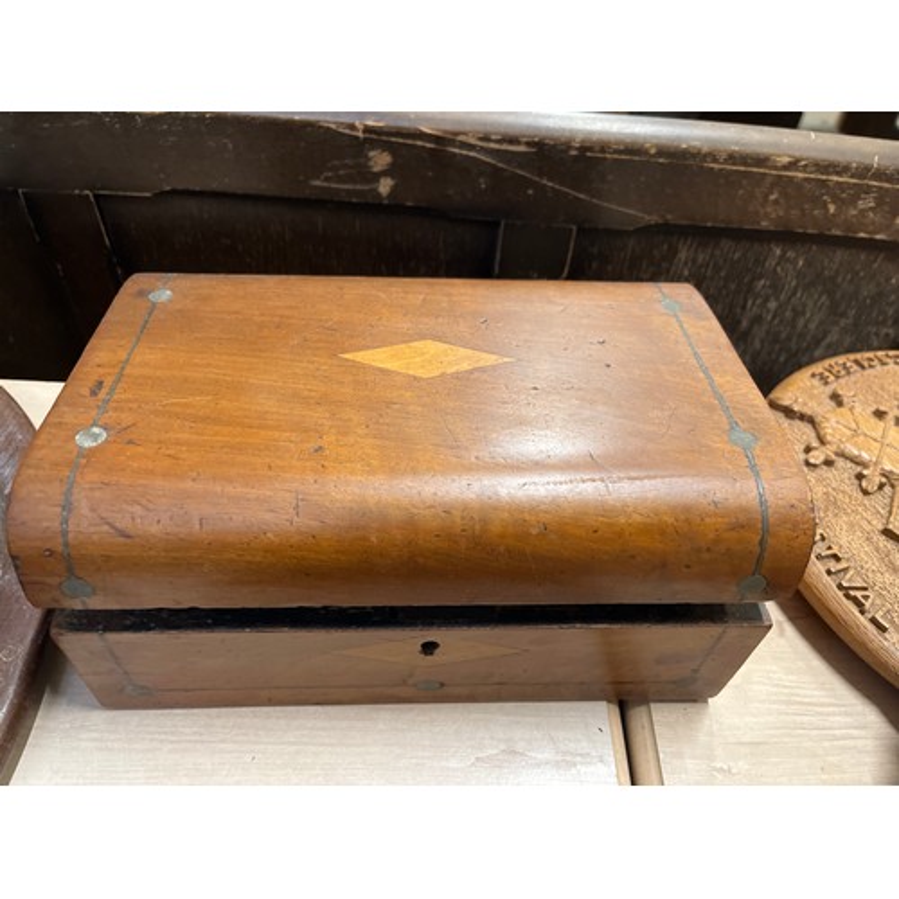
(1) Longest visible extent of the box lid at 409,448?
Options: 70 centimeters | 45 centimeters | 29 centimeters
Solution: 29 centimeters
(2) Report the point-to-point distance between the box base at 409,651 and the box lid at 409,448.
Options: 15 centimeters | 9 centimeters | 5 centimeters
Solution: 9 centimeters
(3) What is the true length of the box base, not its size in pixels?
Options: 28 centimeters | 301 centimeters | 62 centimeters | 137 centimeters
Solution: 28 centimeters
